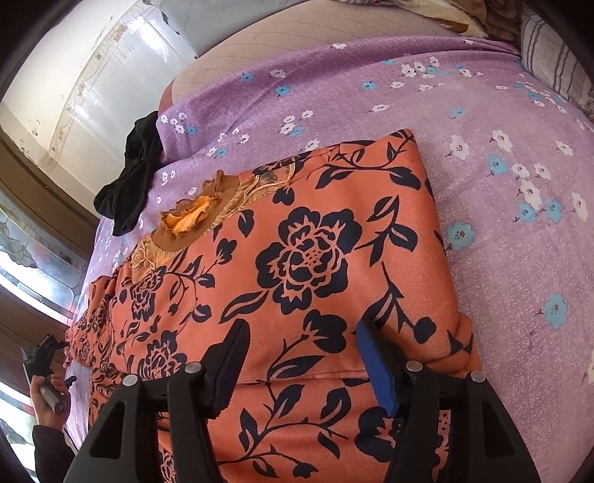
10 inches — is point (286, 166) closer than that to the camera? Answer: Yep.
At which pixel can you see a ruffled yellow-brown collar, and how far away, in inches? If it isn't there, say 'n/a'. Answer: (193, 219), 9.7 inches
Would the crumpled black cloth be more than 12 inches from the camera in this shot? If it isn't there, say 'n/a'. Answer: Yep.
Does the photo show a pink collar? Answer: Nope.
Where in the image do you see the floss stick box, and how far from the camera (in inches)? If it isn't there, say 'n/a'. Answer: n/a
